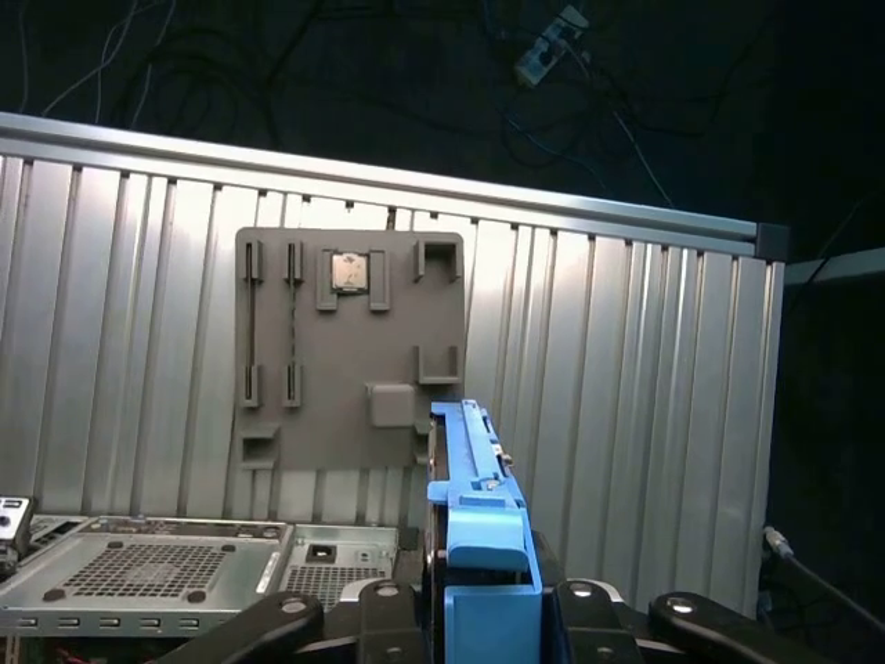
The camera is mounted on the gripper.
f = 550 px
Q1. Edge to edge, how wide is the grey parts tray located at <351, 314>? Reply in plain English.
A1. The span of the grey parts tray located at <351, 314> from edge to edge is 20.3 cm.

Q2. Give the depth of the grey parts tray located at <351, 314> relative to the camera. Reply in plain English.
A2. The grey parts tray located at <351, 314> appears at a camera distance of 49.8 cm.

